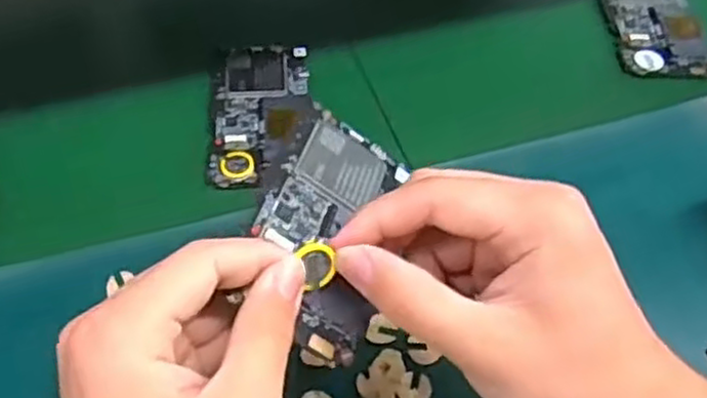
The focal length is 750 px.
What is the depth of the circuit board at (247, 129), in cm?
49.7
